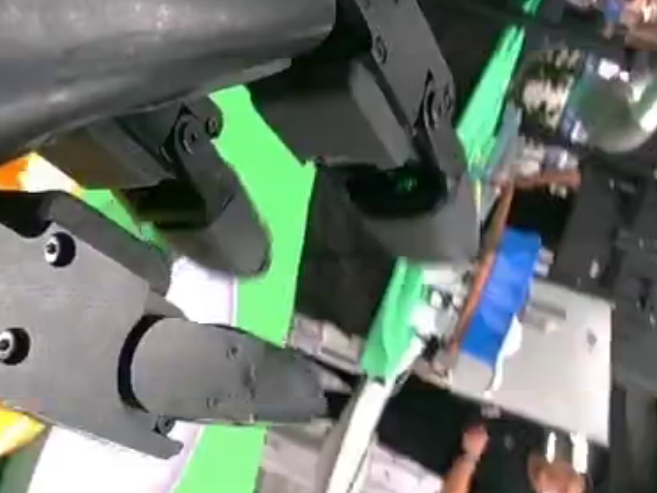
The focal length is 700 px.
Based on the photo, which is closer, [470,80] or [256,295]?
[256,295]

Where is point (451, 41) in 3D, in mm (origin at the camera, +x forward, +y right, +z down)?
(947, 169, -283)

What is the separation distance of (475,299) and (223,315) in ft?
2.879

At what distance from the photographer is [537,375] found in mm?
1629

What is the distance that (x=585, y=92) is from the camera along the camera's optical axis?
1700mm

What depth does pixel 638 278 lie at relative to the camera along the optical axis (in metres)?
2.462

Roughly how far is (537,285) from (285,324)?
1.403 m

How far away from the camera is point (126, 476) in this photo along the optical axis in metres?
0.418

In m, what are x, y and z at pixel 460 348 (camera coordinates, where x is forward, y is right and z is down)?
(1.315, 0.249, 0.194)

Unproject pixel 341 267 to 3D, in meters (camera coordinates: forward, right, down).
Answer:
(1.190, 0.023, 0.036)

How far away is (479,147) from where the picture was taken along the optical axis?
3.860 ft

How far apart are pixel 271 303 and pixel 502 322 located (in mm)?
722

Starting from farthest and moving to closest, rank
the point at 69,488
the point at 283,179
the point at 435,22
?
the point at 435,22 → the point at 283,179 → the point at 69,488

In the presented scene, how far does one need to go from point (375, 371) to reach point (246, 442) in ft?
1.860

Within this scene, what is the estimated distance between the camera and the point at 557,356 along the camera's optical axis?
5.580 ft

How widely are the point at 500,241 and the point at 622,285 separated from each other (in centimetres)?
141.6

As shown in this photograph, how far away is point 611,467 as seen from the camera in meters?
5.660

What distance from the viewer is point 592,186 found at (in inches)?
102.09

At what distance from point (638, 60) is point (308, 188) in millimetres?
504

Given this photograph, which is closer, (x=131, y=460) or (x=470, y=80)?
(x=131, y=460)

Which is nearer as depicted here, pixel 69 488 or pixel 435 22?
pixel 69 488

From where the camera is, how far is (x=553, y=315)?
5.853 ft

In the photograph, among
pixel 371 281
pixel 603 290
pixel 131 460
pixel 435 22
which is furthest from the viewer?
pixel 603 290
